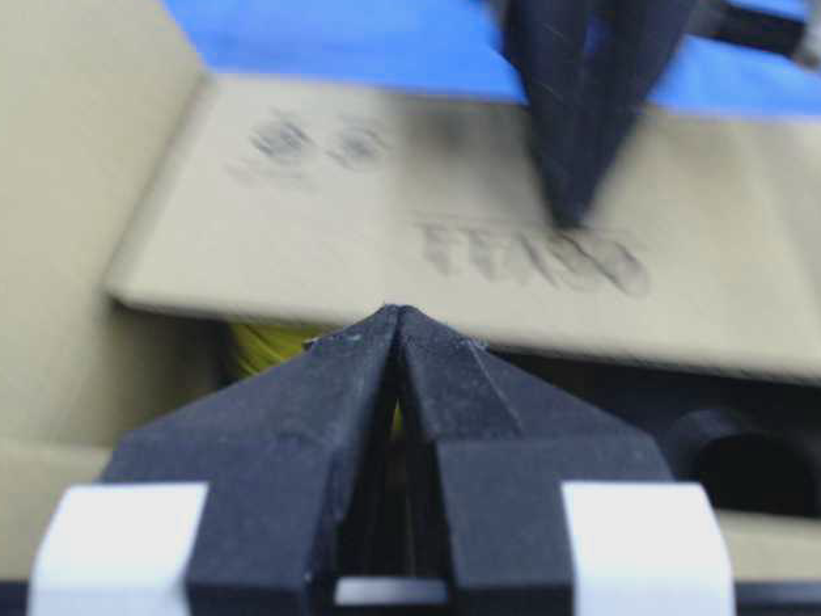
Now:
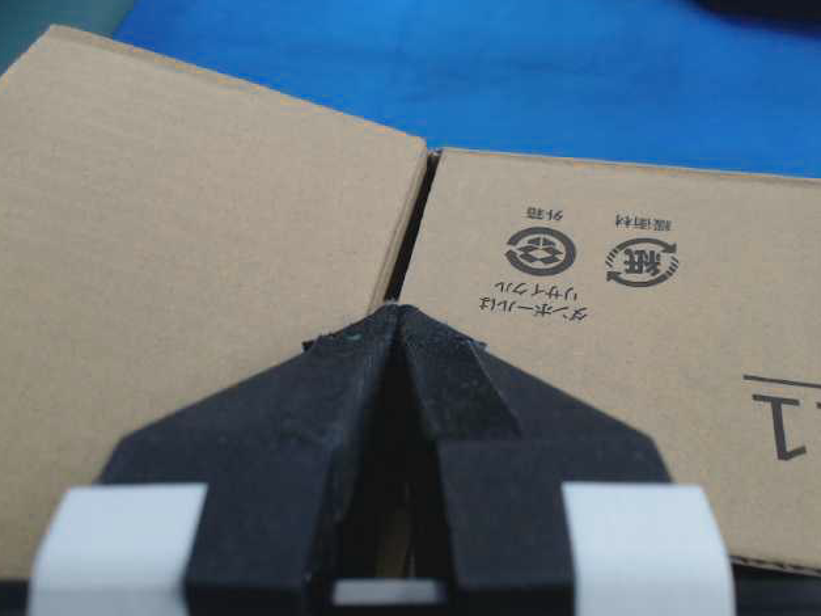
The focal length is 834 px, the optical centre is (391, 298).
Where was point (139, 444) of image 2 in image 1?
on the gripper
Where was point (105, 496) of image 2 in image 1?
on the gripper
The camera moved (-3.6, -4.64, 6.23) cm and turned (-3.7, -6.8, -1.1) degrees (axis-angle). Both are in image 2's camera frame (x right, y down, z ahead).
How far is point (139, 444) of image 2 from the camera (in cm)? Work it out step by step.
Same point in image 1: it moves with the camera, so can't triangulate
Depth ≈ 7.7 cm
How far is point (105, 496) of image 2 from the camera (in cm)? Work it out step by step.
Same point in image 1: it moves with the camera, so can't triangulate
Depth ≈ 7.0 cm
